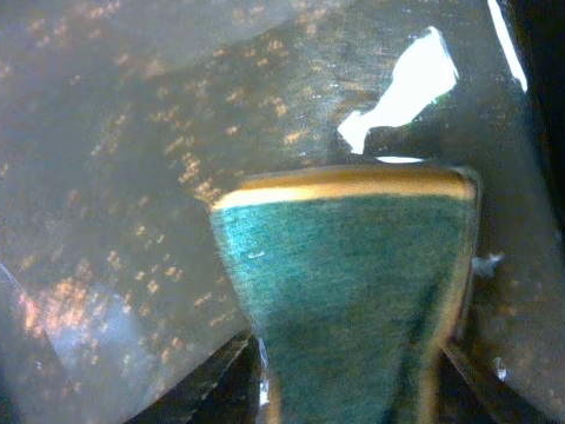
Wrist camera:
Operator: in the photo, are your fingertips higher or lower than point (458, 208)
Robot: Lower.
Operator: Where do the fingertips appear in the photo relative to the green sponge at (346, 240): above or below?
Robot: Below.
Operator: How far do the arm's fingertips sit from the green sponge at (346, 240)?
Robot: 3.2 cm.
